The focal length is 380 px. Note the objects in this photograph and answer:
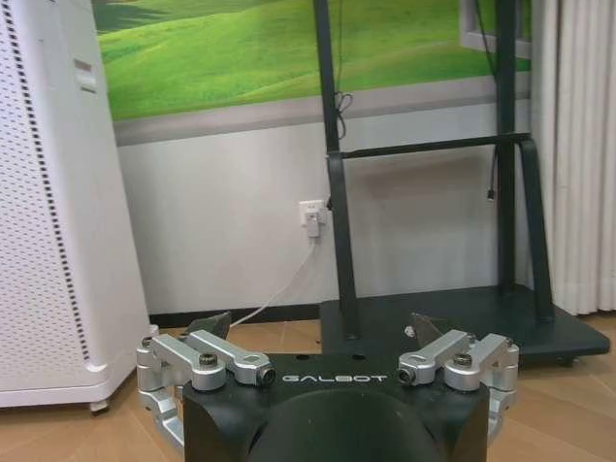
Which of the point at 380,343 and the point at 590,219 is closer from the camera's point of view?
the point at 380,343

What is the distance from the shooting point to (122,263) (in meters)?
1.049

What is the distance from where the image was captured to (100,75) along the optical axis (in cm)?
102.1

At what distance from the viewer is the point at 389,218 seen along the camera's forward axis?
131.7cm

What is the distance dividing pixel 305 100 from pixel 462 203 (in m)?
0.633

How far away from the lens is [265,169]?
51.58 inches

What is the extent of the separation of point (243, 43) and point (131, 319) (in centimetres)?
92.8

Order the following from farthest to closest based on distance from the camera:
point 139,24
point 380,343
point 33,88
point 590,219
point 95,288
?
point 139,24, point 590,219, point 380,343, point 95,288, point 33,88

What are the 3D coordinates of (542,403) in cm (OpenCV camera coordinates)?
(52.7, 38.7, 85.0)

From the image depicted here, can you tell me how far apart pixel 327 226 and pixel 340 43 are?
59.7 centimetres

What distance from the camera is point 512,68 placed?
109.0 cm

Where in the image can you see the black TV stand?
[434, 318]

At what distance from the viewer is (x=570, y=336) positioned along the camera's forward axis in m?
0.947

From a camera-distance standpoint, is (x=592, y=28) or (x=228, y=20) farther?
(x=228, y=20)

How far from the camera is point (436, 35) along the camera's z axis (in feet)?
3.926

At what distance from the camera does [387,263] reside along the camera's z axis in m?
1.347

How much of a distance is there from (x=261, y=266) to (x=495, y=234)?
82.6 centimetres

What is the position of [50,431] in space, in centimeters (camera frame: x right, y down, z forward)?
(-62.8, 49.0, 90.8)
